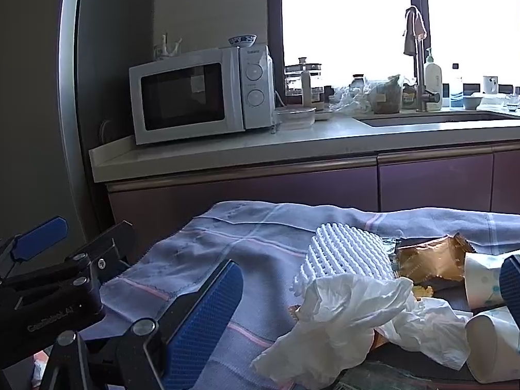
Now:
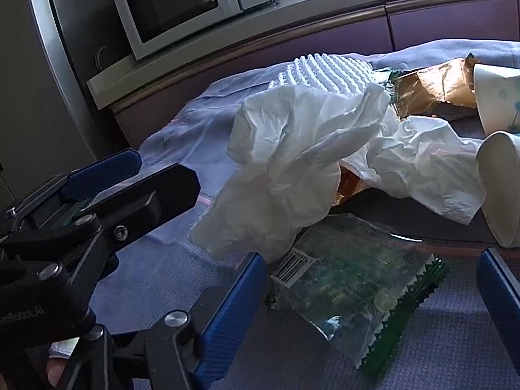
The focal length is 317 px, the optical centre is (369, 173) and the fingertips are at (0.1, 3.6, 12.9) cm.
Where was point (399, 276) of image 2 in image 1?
out of view
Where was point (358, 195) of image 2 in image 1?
[380, 347]
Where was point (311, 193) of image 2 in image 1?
[354, 346]
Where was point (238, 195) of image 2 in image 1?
[296, 341]
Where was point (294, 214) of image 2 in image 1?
[344, 360]
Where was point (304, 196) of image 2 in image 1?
[350, 348]
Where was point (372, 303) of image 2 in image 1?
out of view
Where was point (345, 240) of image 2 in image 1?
[379, 379]
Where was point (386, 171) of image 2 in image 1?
[407, 335]
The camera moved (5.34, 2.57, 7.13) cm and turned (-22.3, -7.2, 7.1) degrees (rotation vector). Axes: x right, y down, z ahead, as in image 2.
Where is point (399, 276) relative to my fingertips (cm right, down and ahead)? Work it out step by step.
Same point in image 1: out of view, so can't triangulate
Depth by eye ≈ 12.3 cm
Right of the camera ≈ 1.2 cm
Down from the camera ≈ 4.2 cm
From the fingertips = (right, down, depth) - fingertips = (1.2, 4.2, 12.3) - (0.1, 3.6, 12.9) = (1.1, 0.6, -0.6) cm
Would the fingertips close on that exact spot? yes
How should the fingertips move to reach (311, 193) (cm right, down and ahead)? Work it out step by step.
Same point in image 1: (354, 346)
Lens distortion: large, but it has little effect on this depth
With the camera's turn undone = (354, 346) rotated by (22.3, 7.2, -7.1) degrees = (406, 207)
Disparity in x = 406 - 311 = 95 px
Pixels from centre = 406 - 369 = 37 px
Depth = (focal length × move right - pixels from centre × move ahead) / disparity = (317 × 5.34 - 37 × 7.13) / 95 = (1692.78 - 263.81) / 95 = 1428.97 / 95 = 15.0 cm
Right of the camera = (x - centre x) × depth / focal length = (311 - 369) × 15.0 / 317 = -2.7 cm
Down from the camera = (y - centre y) × depth / focal length = (193 - 173) × 15.0 / 317 = 0.9 cm
From the fingertips = (right, down, depth) - fingertips = (-2.7, 0.9, 15.0) - (0.1, 3.6, 12.9) = (-2.8, -2.7, 2.1) cm
Would the fingertips close on that exact spot? no
